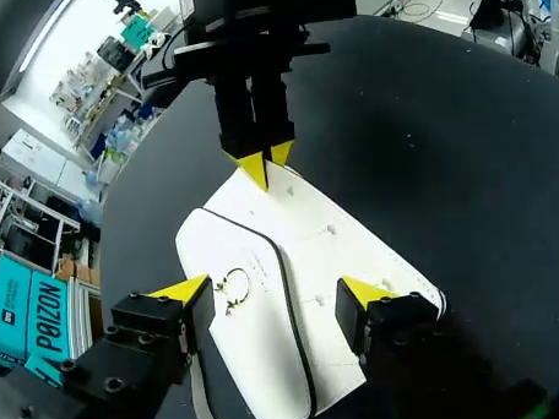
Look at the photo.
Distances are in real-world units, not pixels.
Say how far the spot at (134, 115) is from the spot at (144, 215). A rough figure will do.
about 403 cm

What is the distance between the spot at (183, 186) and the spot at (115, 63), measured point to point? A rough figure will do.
about 434 cm

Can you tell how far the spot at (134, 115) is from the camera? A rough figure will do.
about 352 cm

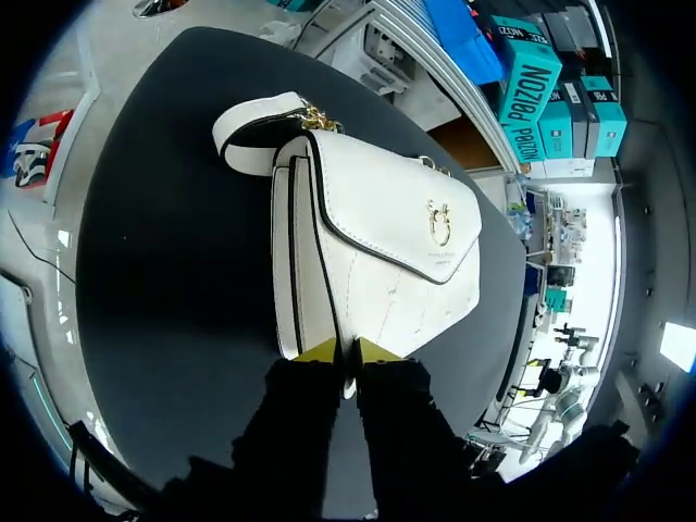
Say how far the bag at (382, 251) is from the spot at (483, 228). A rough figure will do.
about 35 cm

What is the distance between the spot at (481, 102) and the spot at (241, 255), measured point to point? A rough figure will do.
about 72 cm

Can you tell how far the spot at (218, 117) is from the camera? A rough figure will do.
about 11 cm

